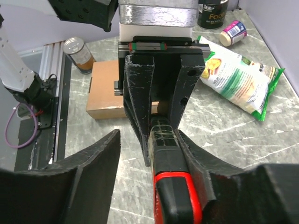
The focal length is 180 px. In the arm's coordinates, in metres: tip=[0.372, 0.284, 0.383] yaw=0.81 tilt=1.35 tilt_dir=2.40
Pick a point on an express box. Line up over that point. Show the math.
Express box: at (105, 91)
Where the gripper would land: (146, 133)
Offset right in the image ~ -0.178 m
Offset up in the image ~ 0.255 m
Image right, in the arm's axes = (cos(yaw), sin(yaw)) = (cos(0.81), sin(0.81)) = (0.689, 0.724)
Image up, in the arm's axes = (-sin(yaw), cos(yaw)) = (-0.724, 0.689)
Move = offset right * image right + offset up * image up = -0.178 * (0.689, 0.724) + 0.255 * (-0.724, 0.689) = (-0.307, 0.047) m
Target = tip + move = (0.372, 0.284) + (-0.307, 0.047) = (0.065, 0.331) m
Length of the move = sqrt((-0.307)**2 + 0.047**2) = 0.311 m
Lined up before moving (within 0.02 m)? 0.311 >= 0.02, so no
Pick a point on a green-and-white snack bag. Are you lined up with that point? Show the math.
Green-and-white snack bag: at (238, 79)
Where the gripper would land: (146, 133)
Offset right in the image ~ 0.198 m
Offset up in the image ~ 0.243 m
Image right, in the arm's axes = (cos(yaw), sin(yaw)) = (cos(0.81), sin(0.81)) = (0.689, 0.724)
Image up, in the arm's axes = (-sin(yaw), cos(yaw)) = (-0.724, 0.689)
Move = offset right * image right + offset up * image up = 0.198 * (0.689, 0.724) + 0.243 * (-0.724, 0.689) = (-0.040, 0.311) m
Target = tip + move = (0.372, 0.284) + (-0.040, 0.311) = (0.332, 0.595) m
Length of the move = sqrt((-0.040)**2 + 0.311**2) = 0.314 m
Lined up (within 0.02 m)? 0.314 >= 0.02, so no
